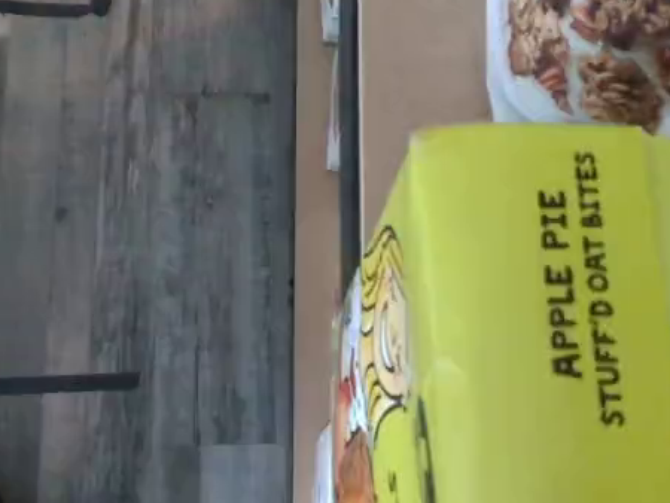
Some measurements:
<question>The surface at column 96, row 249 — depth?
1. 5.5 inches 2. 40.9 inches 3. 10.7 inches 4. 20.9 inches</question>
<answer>2</answer>
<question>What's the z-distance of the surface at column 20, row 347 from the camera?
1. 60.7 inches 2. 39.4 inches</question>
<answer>2</answer>
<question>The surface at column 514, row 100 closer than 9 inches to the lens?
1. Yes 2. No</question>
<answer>2</answer>
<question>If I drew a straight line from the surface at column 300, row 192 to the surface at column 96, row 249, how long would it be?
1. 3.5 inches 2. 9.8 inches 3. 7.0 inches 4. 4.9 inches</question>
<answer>2</answer>
